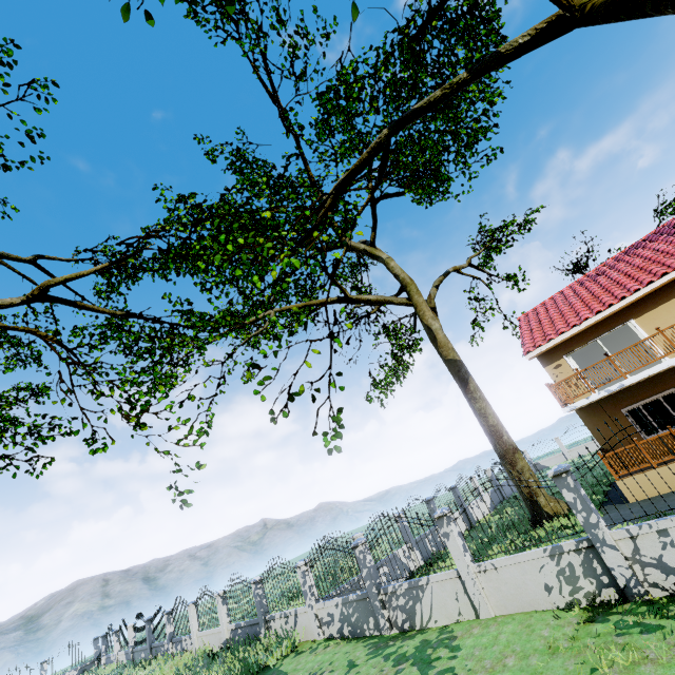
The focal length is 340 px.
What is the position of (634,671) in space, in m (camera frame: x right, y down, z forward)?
(3.93, 4.42, 4.47)

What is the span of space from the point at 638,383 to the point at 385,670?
14464 mm

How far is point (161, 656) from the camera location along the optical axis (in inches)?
699

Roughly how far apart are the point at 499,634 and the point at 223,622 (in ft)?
44.6

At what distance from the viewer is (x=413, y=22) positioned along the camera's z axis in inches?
347

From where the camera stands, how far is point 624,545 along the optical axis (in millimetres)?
6484

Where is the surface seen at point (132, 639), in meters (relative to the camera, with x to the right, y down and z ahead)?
(-13.45, 19.81, 22.12)

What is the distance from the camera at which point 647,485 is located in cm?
1224

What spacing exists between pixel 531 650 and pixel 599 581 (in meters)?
2.10

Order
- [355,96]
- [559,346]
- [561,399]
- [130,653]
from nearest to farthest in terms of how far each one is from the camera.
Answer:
1. [355,96]
2. [561,399]
3. [559,346]
4. [130,653]

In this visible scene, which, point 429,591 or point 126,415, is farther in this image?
point 126,415

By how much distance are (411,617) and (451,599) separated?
59.1 inches

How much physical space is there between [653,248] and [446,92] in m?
16.2

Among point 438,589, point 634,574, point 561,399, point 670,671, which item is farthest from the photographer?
point 561,399

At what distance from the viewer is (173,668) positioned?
15.0m

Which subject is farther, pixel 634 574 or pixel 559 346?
pixel 559 346

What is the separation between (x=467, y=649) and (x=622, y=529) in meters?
3.85

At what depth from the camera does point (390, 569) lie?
1478cm

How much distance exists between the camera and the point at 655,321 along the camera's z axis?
14000 millimetres

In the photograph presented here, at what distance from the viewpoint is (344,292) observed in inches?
822

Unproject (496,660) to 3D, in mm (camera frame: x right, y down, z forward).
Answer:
(2811, 5724, 5977)

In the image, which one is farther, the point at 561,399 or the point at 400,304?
the point at 400,304

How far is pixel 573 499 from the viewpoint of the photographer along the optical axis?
7000mm
